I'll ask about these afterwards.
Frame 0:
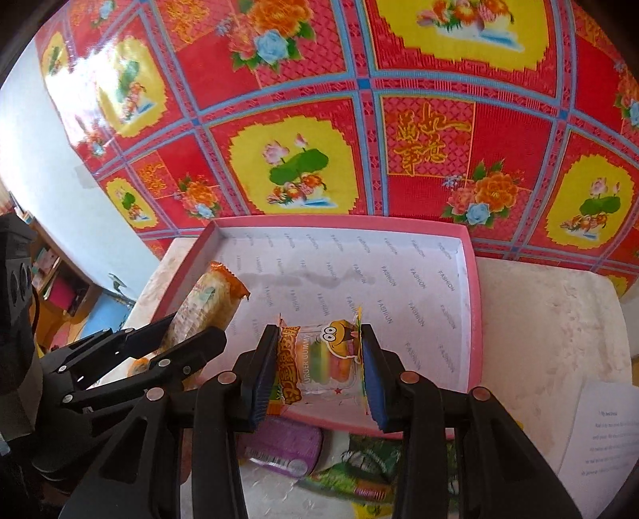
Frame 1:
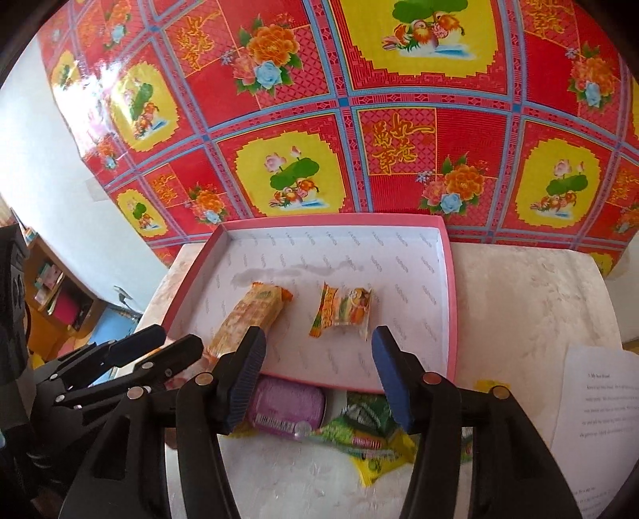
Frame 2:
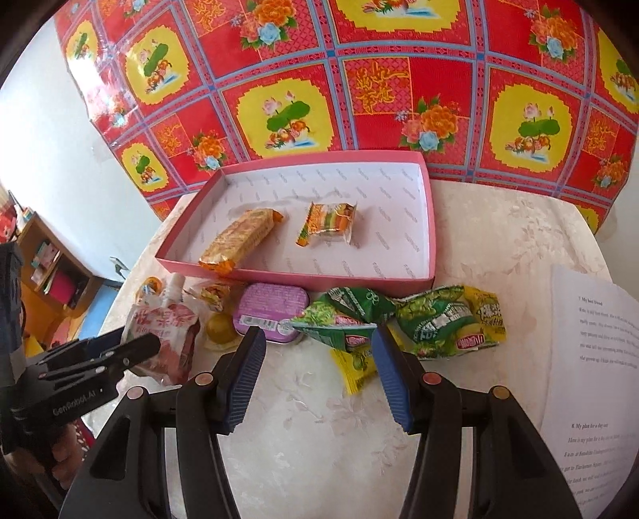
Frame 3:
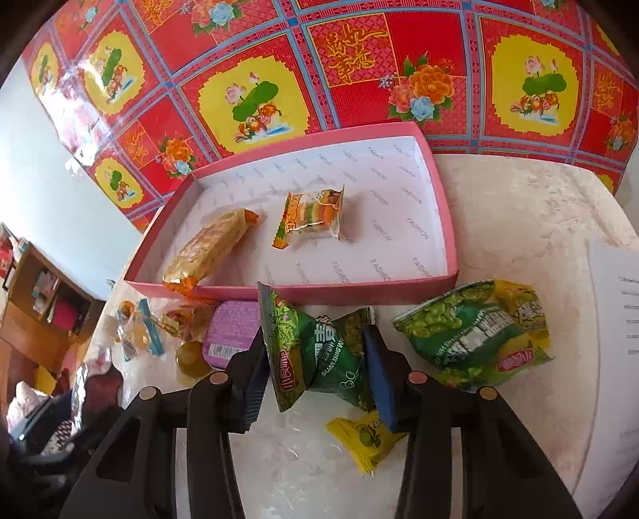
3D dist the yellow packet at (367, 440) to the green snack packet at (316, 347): 4.9 cm.
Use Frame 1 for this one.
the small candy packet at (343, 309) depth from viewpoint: 20.0 cm.
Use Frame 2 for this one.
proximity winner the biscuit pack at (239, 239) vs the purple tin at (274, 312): The purple tin.
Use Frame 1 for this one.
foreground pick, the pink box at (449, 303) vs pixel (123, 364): Pixel (123, 364).
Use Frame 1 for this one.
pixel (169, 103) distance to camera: 17.9 cm.
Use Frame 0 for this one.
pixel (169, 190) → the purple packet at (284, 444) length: 29.5 cm.
